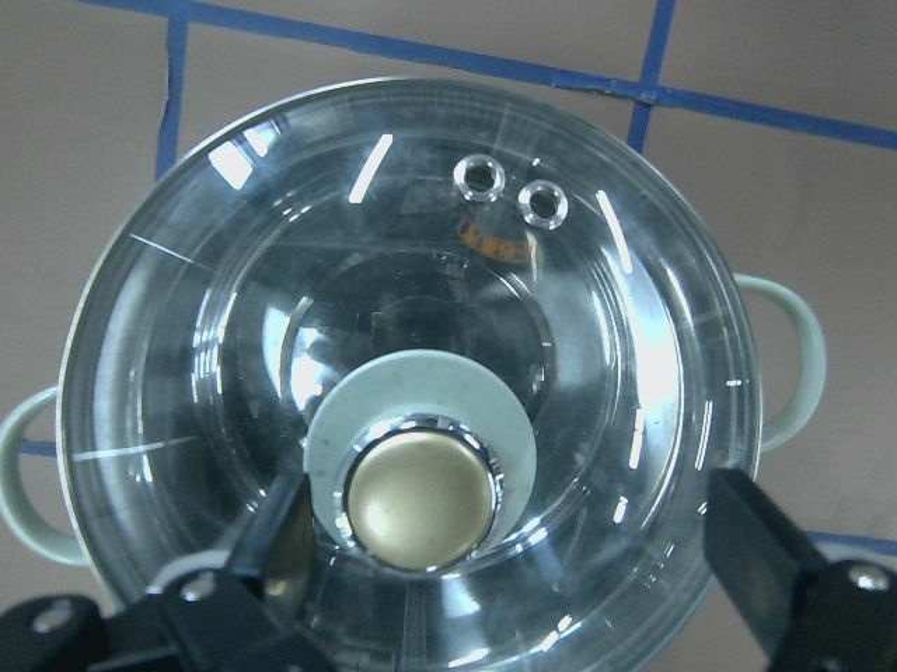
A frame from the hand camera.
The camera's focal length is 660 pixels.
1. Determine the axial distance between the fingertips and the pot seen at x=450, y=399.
30mm
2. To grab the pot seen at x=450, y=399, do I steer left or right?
Left
